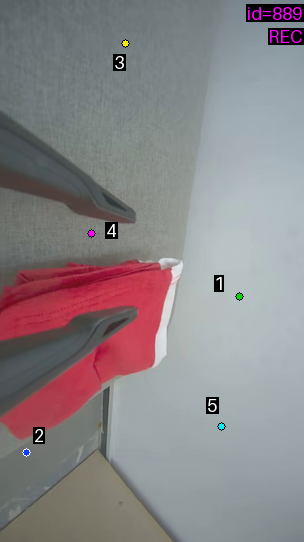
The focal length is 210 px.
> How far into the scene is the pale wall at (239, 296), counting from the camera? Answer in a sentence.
The pale wall at (239, 296) sits about 38.3 centimetres away.
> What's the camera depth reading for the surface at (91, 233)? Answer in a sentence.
Its depth is about 16.8 centimetres.
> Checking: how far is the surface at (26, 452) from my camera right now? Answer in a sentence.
The surface at (26, 452) sits about 57.1 centimetres away.
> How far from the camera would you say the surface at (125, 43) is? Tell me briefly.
Estimated at 13.8 centimetres.
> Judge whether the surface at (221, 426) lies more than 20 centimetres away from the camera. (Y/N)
Y
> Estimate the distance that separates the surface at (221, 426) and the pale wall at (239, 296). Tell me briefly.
Just about 29.9 centimetres.
